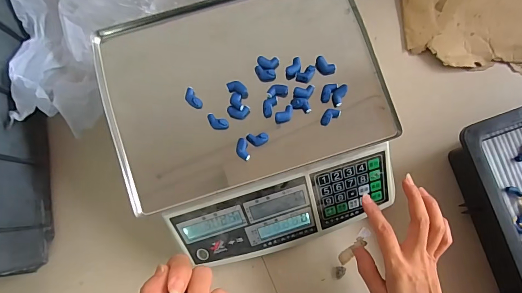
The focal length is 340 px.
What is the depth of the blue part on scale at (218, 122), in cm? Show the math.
Edges: (207, 118), (229, 126)
Actual span ≈ 2.4 cm
Span in the image = √((229 − 207)² + (126 − 118)²) = 23 px
Depth = focal length × actual span ÷ span in the image = 340 × 2.4 ÷ 23 = 35.5 cm
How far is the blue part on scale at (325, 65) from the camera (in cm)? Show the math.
Edges: (316, 59), (334, 73)
Actual span ≈ 2.4 cm
Span in the image = √((334 − 316)² + (73 − 59)²) = 23 px
Depth = focal length × actual span ÷ span in the image = 340 × 2.4 ÷ 23 = 35.5 cm
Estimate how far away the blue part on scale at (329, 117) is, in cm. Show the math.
Edges: (320, 124), (340, 109)
Actual span ≈ 2.5 cm
Span in the image = √((340 − 320)² + (124 − 109)²) = 25 px
Depth = focal length × actual span ÷ span in the image = 340 × 2.5 ÷ 25 = 34.0 cm
